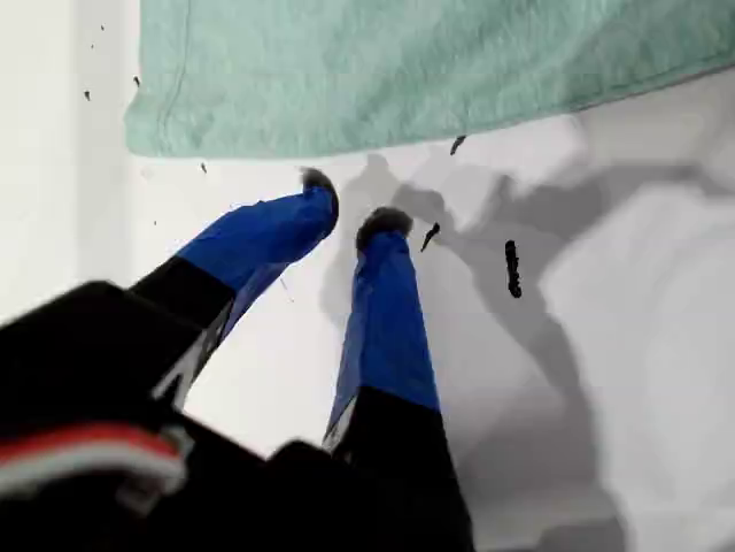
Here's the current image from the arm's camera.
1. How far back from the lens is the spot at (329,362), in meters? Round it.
0.21
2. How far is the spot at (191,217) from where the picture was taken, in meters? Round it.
0.21
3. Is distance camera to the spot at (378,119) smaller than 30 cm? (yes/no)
yes
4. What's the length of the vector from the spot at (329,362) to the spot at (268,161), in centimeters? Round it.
8
